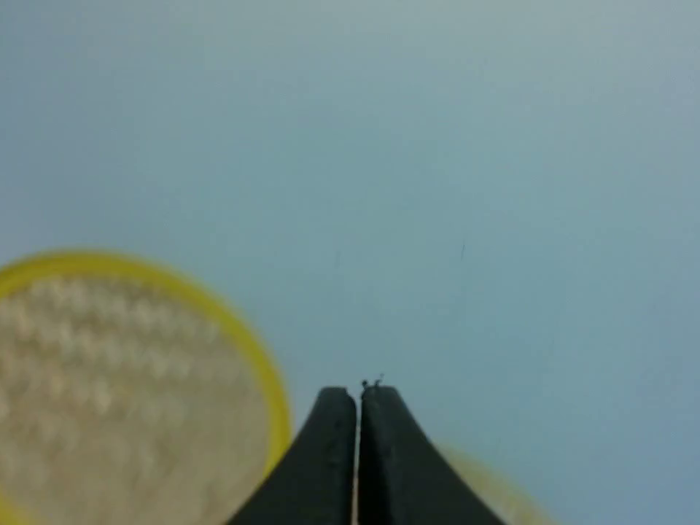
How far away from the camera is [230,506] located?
1.611 feet

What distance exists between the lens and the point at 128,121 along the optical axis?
574 millimetres

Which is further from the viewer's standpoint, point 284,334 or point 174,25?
point 284,334

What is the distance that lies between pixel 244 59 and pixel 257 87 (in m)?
0.025

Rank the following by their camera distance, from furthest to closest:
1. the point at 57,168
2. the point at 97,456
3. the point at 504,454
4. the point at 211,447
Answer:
the point at 504,454, the point at 57,168, the point at 211,447, the point at 97,456

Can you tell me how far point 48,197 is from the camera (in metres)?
0.594

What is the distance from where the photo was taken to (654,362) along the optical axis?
2.112 feet

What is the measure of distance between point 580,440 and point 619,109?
1.068 ft

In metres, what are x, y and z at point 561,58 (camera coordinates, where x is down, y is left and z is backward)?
(-0.171, -0.177, -0.558)

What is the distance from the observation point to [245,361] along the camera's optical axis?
0.590 metres

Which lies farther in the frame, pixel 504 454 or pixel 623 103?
pixel 504 454

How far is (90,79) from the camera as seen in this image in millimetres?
563

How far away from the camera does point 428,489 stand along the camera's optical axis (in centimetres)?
8.1

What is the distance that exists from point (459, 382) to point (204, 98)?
357 millimetres

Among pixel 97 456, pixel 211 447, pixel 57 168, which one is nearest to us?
pixel 97 456

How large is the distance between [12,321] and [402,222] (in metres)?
0.330

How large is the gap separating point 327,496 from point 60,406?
1.510 ft

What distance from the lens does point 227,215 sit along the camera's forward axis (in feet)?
1.970

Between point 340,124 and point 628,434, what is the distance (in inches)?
16.59

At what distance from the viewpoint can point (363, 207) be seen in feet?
1.965

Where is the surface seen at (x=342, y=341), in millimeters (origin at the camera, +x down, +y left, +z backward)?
(77, 7, -636)

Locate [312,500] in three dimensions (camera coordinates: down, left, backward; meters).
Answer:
(0.028, 0.004, -0.078)

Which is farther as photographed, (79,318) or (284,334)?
(284,334)
